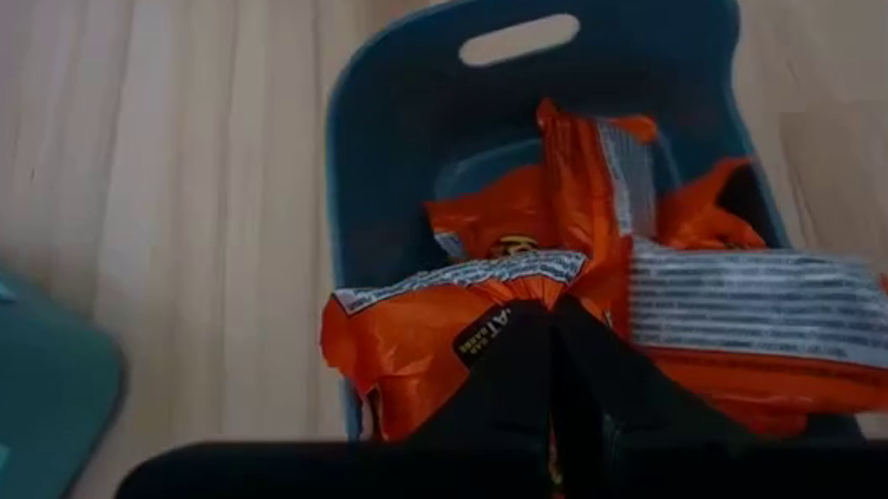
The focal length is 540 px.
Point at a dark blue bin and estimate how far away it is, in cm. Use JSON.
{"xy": [429, 116], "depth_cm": 17.0}
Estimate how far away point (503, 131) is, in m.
0.184
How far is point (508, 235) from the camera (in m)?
0.158
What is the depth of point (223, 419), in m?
0.182
